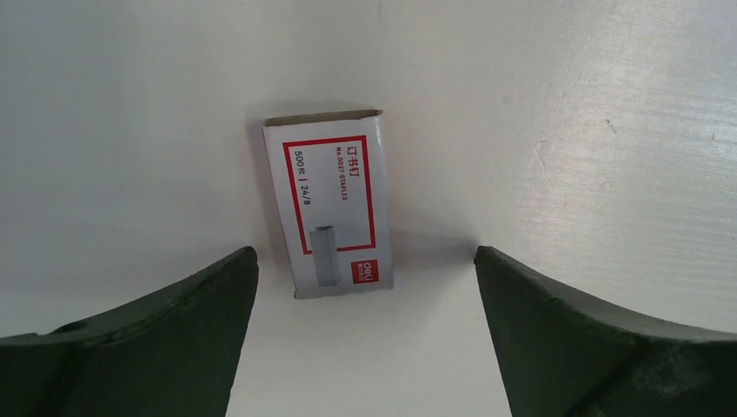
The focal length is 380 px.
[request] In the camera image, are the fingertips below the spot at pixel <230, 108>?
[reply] Yes.
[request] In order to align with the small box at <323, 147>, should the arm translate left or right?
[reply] Compared with the jaws, the small box at <323, 147> is off to the left.
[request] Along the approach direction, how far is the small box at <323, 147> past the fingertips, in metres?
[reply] Only counting the approach direction, the small box at <323, 147> is forward of the fingertip plane by 0.011 m.
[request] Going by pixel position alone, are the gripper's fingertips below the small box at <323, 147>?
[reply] Yes.
